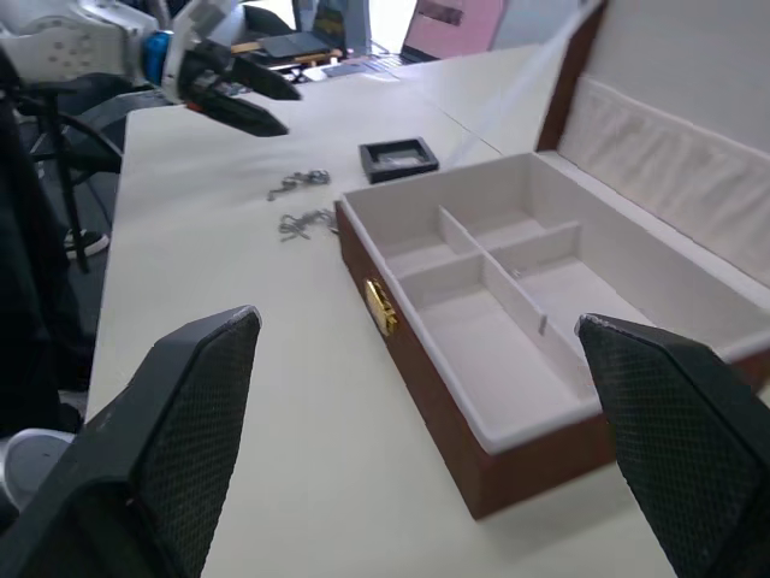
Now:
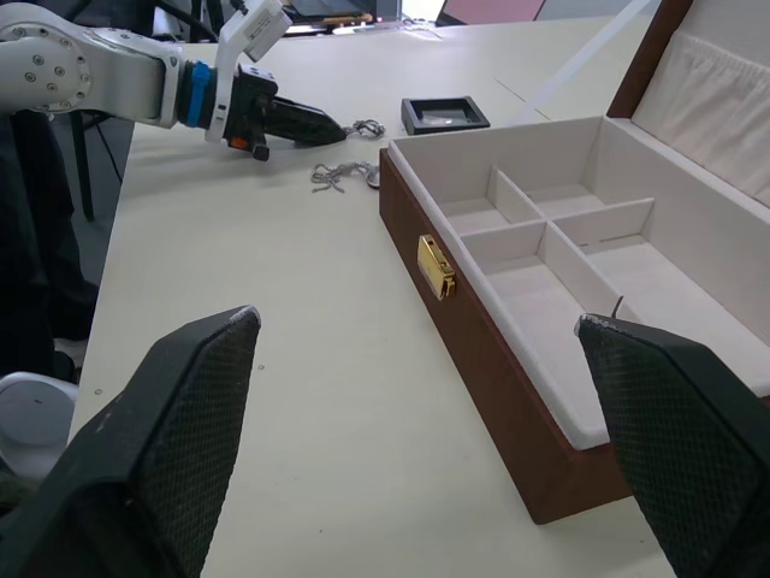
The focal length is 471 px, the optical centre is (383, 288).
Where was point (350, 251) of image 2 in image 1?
[316, 294]
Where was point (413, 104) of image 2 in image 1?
[369, 148]
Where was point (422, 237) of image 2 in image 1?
[367, 280]
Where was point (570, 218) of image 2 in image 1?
[504, 247]
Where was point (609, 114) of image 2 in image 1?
[536, 149]
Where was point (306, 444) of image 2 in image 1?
[280, 471]
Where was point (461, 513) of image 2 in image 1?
[412, 517]
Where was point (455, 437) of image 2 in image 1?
[407, 453]
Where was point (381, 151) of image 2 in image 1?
[335, 202]
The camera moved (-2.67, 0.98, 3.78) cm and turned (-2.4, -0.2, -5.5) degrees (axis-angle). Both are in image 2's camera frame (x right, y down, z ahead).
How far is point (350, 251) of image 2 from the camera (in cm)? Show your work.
In image 1: (316, 294)
Lens distortion: small
With the camera's turn undone = (316, 294) rotated by (2.4, 0.2, 5.5) degrees = (318, 268)
Shift in x = 318 − 350 = -32 px
Pixels from centre = 318 − 383 = -65 px
Depth = (focal length × move right − pixels from centre × move ahead) ÷ shift = (471 × (-2.67) − (-65) × 3.78) ÷ (-32) = (-1257.57 − (-245.7)) ÷ (-32) = -1011.87 ÷ (-32) = 31.6 cm
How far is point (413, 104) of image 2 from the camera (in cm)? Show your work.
In image 1: (369, 148)
Lens distortion: small
With the camera's turn undone = (369, 148) rotated by (2.4, 0.2, 5.5) degrees = (385, 126)
Shift in x = 385 − 413 = -28 px
Pixels from centre = 385 − 383 = 2 px
Depth = (focal length × move right − pixels from centre × move ahead) ÷ shift = (471 × (-2.67) − 2 × 3.78) ÷ (-28) = (-1257.57 − 7.56) ÷ (-28) = -1265.13 ÷ (-28) = 45.2 cm
